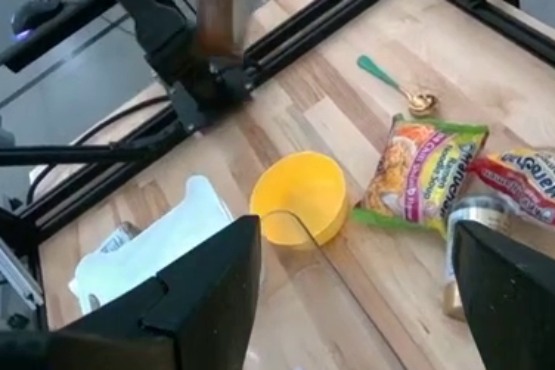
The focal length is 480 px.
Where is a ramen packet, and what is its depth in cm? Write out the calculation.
Pixel: (427, 156)
Edges: (397, 226), (443, 120)
Size in the image = √((443 - 397)² + (226 - 120)²) = 116 px
True size ≈ 13.5 cm
Distance = focal length · true size / size in the image = 480 · 13.5 / 116 = 55.9 cm
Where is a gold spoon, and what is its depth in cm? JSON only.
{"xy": [421, 100], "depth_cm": 60.6}
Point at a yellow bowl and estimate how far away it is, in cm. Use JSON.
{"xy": [300, 189], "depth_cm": 58.7}
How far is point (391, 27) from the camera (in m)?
0.72
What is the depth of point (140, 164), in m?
0.74
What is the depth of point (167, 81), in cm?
68.2
